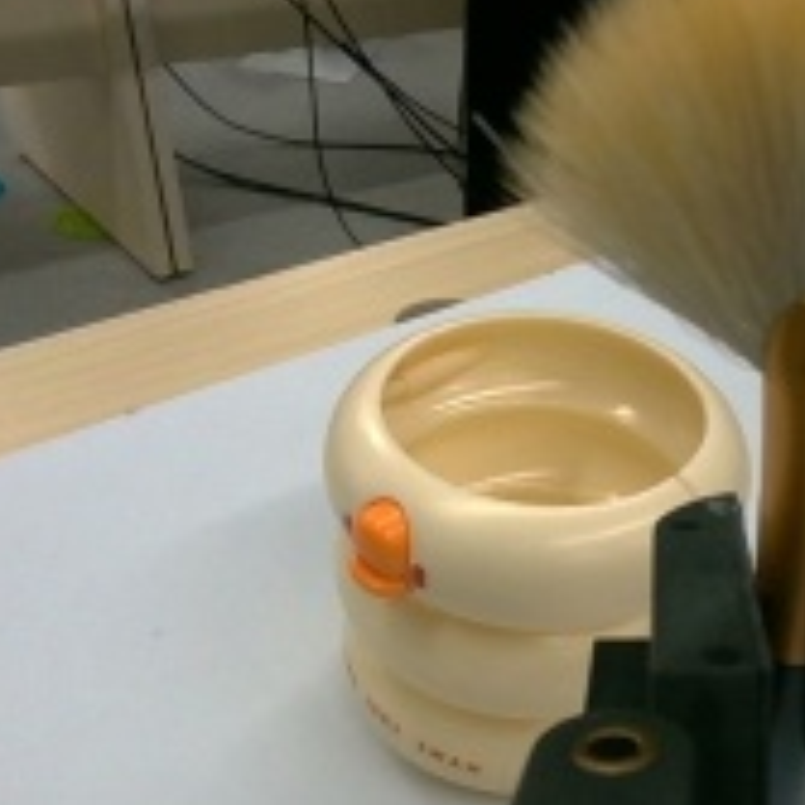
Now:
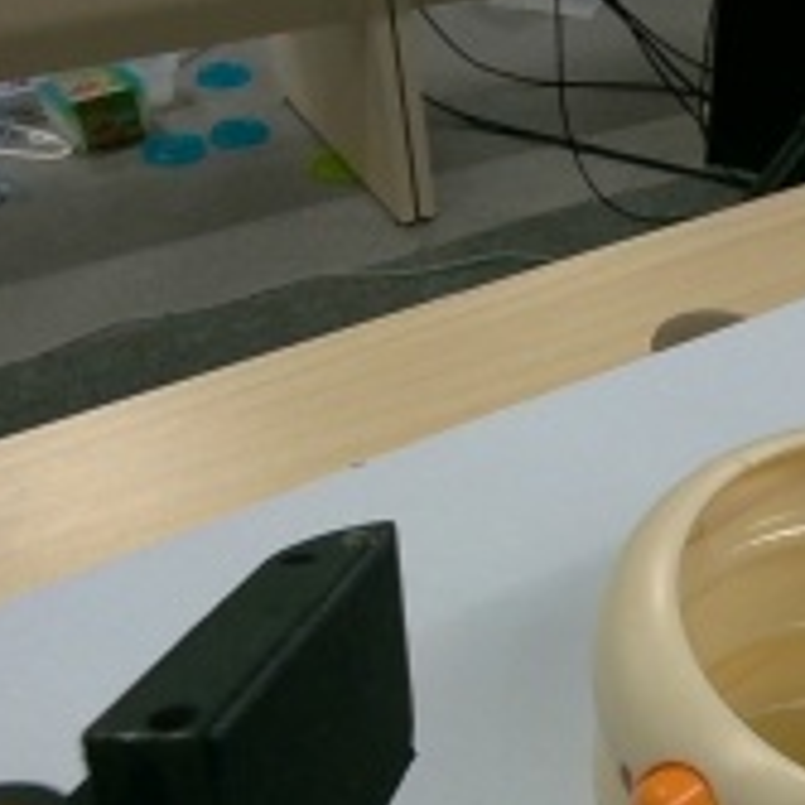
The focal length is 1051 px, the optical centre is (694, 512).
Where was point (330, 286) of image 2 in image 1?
hidden
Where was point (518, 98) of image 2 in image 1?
[274, 158]
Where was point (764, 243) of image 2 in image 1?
[492, 248]
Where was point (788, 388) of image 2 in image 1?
hidden
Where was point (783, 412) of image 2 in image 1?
hidden
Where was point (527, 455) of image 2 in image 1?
[284, 403]
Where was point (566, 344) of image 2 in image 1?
[318, 328]
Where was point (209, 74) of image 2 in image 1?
out of view
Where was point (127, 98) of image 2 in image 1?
out of view
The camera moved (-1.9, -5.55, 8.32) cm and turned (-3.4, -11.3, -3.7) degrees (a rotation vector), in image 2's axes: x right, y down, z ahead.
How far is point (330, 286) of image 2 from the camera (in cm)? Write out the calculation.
In image 1: hidden, so can't triangulate
Estimated depth ≈ 156.6 cm
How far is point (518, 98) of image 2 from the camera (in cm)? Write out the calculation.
In image 1: (274, 158)
Lens distortion: small
Corrected for the turn = (274, 158) rotated by (3.4, 11.3, 3.7) degrees = (517, 89)
Parallax in y = 89 − 98 = -9 px, too small to triangulate
Estimated depth ≈ 204.0 cm
